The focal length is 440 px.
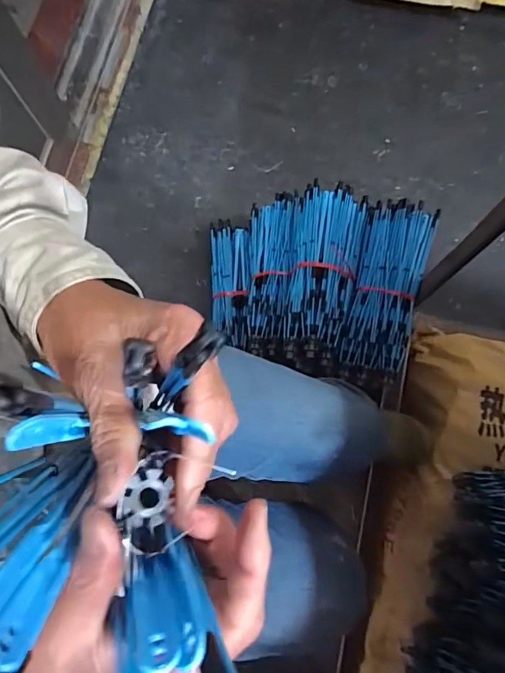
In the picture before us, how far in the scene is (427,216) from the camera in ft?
2.42

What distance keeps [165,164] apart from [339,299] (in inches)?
25.18

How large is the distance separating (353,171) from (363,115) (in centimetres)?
15.6

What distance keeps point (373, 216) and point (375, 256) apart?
71 millimetres

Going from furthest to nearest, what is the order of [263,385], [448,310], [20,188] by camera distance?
[448,310]
[263,385]
[20,188]

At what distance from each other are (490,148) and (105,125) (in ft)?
3.16

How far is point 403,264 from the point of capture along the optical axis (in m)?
0.74

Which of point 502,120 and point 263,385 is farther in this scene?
point 502,120

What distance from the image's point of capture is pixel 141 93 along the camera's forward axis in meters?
1.15

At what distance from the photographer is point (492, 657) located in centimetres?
57.9

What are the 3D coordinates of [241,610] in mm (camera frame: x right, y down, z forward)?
(-4, 101, 164)

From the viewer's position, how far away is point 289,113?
1.11 m

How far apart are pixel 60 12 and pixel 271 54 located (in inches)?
21.82

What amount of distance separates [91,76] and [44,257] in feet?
3.79

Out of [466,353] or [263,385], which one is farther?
[466,353]

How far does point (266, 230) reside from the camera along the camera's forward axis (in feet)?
2.86

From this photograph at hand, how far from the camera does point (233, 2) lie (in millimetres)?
1192

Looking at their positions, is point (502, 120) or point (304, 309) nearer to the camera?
point (304, 309)

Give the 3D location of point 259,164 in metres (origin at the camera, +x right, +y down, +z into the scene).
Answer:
(0.018, -0.427, 1.100)

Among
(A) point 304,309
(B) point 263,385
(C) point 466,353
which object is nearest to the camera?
(B) point 263,385

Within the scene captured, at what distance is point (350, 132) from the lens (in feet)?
3.64

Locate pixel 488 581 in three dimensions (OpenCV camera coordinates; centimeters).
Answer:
(31.5, 32.6, 58.9)

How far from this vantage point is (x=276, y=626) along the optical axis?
39.6 centimetres
